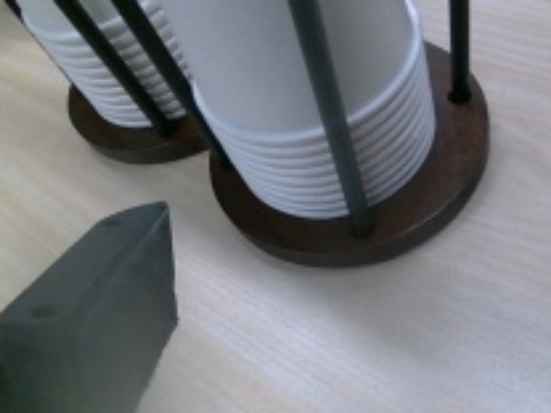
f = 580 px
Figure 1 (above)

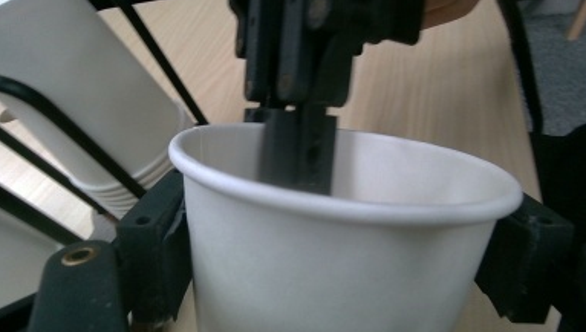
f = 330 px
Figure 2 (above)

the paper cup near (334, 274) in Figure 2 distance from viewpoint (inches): 2
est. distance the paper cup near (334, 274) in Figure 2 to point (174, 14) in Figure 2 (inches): 20
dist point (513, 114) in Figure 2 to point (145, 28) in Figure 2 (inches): 9
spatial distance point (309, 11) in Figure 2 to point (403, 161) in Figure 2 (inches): 2
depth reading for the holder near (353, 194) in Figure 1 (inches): 7
